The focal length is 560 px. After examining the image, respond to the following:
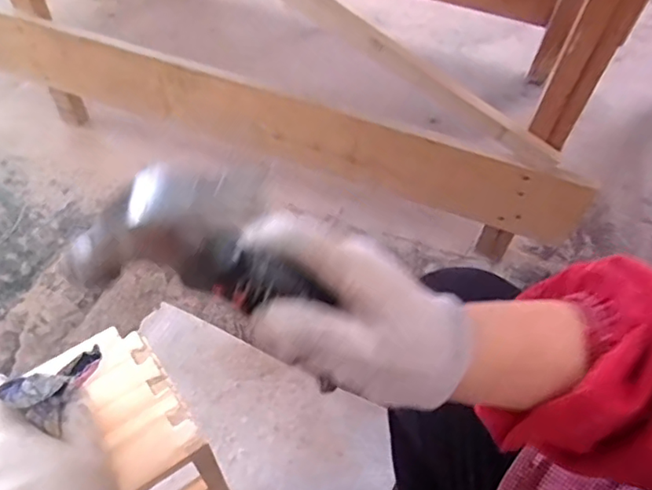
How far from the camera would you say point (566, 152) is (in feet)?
3.965

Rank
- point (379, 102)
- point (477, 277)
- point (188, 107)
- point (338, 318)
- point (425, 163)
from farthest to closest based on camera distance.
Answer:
point (379, 102) > point (188, 107) > point (425, 163) > point (477, 277) > point (338, 318)

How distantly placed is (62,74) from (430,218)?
0.692 m

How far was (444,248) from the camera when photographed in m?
1.014

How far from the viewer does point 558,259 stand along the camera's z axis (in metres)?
1.016

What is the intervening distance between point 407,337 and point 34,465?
0.744ft

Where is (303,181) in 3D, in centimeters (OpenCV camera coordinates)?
(-4.1, -11.6, 103.3)

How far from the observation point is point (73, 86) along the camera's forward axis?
3.289 feet

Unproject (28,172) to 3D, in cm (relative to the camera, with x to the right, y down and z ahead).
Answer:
(-55.6, -13.5, 104.0)

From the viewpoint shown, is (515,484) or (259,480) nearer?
(515,484)

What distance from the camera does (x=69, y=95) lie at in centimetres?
104.8

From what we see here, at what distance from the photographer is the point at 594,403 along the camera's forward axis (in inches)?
10.76

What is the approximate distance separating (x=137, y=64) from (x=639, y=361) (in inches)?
33.39

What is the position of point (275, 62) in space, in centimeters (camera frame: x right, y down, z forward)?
(-11.2, -40.2, 125.3)

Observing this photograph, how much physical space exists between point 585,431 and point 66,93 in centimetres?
104.8

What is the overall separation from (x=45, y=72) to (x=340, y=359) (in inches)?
37.77

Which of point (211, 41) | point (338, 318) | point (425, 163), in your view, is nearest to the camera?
point (338, 318)

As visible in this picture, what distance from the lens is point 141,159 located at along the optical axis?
1087 mm

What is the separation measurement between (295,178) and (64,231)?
0.424 meters

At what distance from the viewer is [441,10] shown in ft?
4.141

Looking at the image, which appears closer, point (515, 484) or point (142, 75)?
point (515, 484)

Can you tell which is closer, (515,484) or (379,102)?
(515,484)

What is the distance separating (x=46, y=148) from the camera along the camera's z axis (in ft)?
3.539
